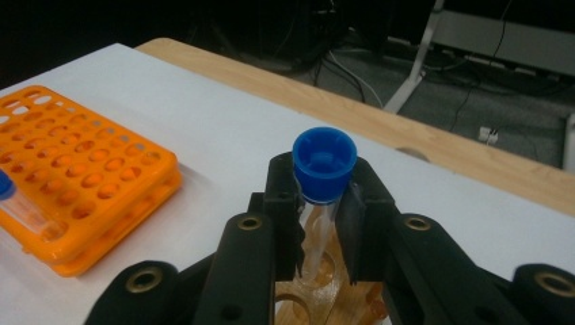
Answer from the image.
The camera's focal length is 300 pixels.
[request] Camera-to-blue cap range, in cm? Answer in a sentence.
[reply] The camera is separated from the blue cap by 8.8 centimetres.
[request] Set the gripper width for the blue cap: how wide is it, in cm? Answer in a sentence.
[reply] In reality, the blue cap is 1.7 centimetres wide.
